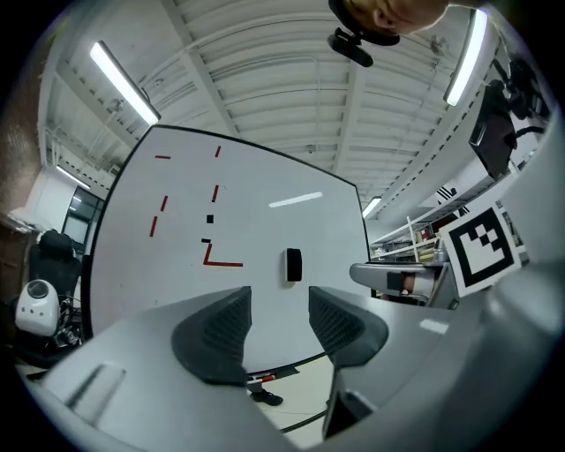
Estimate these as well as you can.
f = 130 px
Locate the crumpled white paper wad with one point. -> Crumpled white paper wad not found
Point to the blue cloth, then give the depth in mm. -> No blue cloth in view
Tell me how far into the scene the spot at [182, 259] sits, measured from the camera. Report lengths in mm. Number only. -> 322
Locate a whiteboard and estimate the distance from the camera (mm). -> [257, 222], 460 mm
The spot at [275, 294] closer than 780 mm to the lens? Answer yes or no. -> Yes
